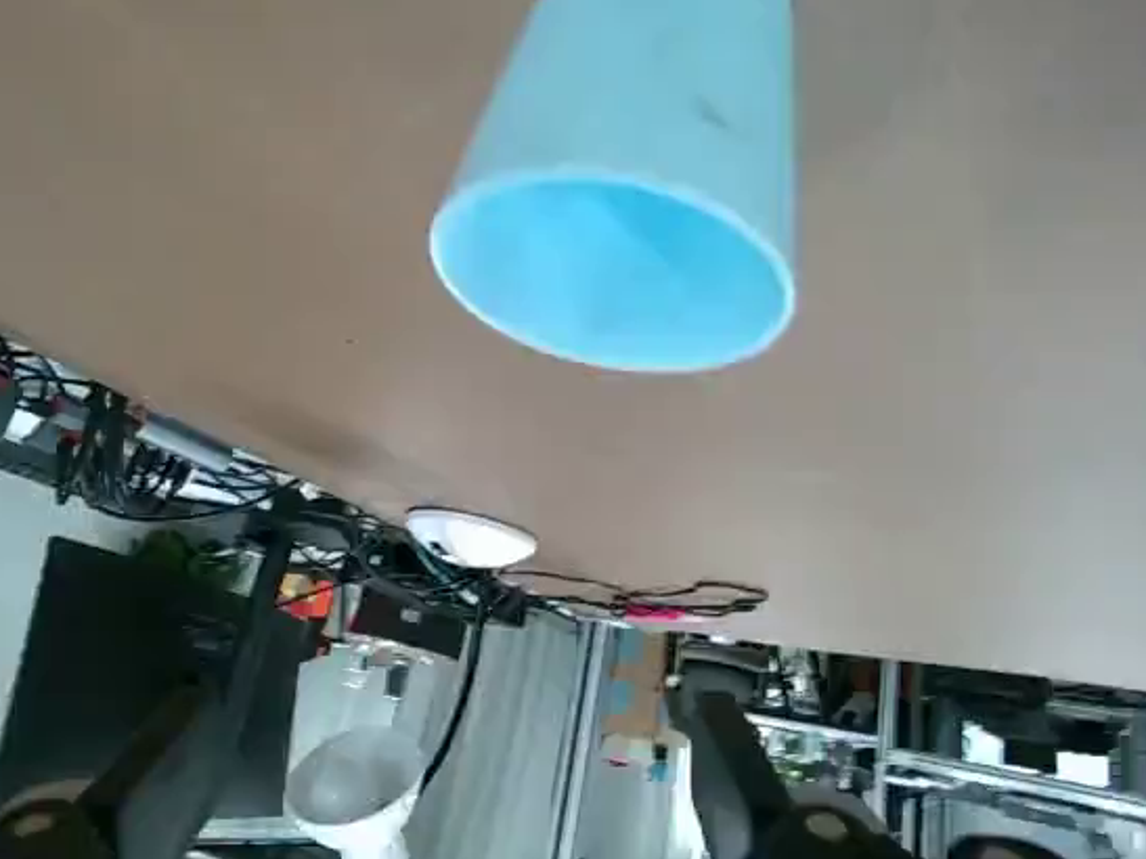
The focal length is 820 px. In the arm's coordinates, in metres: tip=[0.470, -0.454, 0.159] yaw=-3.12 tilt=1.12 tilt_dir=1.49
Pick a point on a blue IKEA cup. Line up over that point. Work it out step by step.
Blue IKEA cup: pixel (614, 221)
Where the gripper would land: (572, 205)
Gap right in the picture ≈ 0.011 m
Gap up in the picture ≈ -0.006 m
Picture right, in the arm's axes = (cos(yaw), sin(yaw)) = (cos(-3.12), sin(-3.12)) = (-1.000, -0.022)
Picture up, in the arm's axes = (-sin(yaw), cos(yaw)) = (0.022, -1.000)
Move = gap right · picture right + gap up · picture up = 0.011 · (-1.000, -0.022) + (-0.006) · (0.022, -1.000) = (-0.011, 0.006) m
Goal = tip + move = (0.470, -0.454) + (-0.011, 0.006) = (0.459, -0.448) m
Distance to move = √((-0.011)² + 0.006²) = 0.013 m
Lined up before the move (within 0.02 m)? 0.013 < 0.02, so yes
